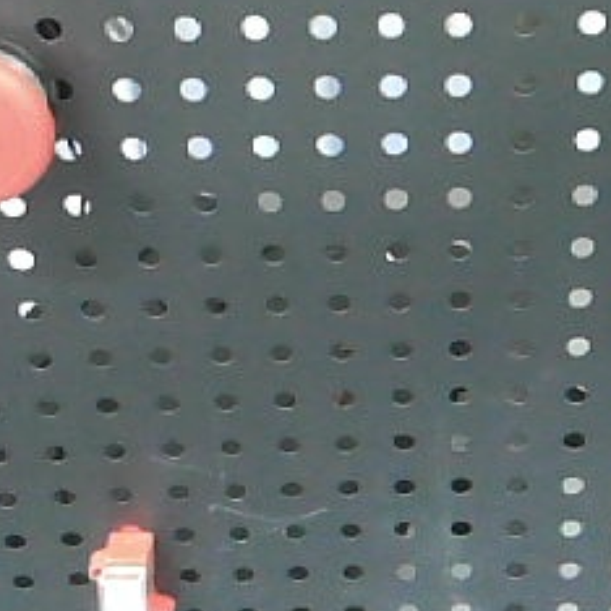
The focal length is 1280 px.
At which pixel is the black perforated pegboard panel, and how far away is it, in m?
(225, 160), 0.316 m
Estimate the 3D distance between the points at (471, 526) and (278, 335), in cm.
8.5
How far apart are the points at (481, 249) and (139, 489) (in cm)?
12.3
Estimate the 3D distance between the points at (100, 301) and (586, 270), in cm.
12.6
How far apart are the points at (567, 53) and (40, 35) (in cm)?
12.3
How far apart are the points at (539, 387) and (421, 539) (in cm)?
6.3
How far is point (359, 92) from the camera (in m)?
0.309
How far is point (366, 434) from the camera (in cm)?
35.6
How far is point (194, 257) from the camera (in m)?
0.326
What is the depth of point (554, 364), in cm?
34.6
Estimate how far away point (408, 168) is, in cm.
31.9
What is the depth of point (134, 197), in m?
0.318
